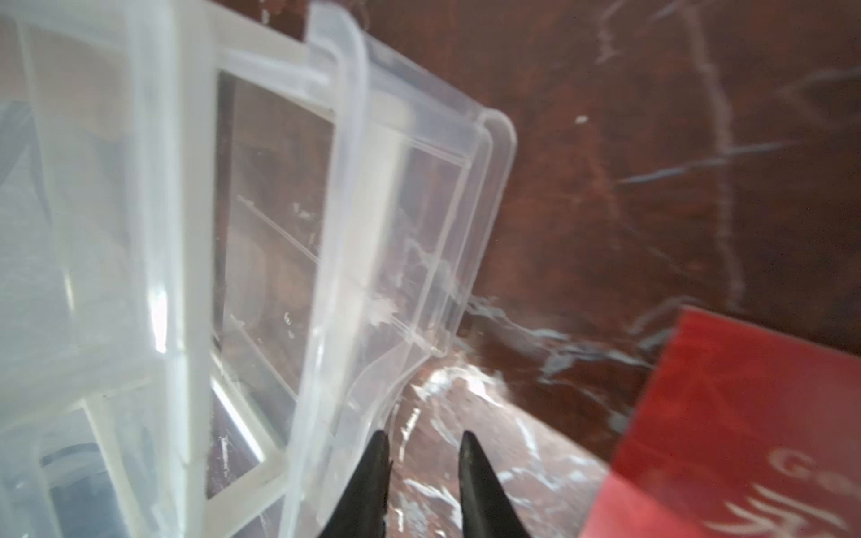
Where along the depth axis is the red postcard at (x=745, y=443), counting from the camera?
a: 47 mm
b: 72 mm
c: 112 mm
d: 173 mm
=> b
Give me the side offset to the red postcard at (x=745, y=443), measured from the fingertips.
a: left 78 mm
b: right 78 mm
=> b
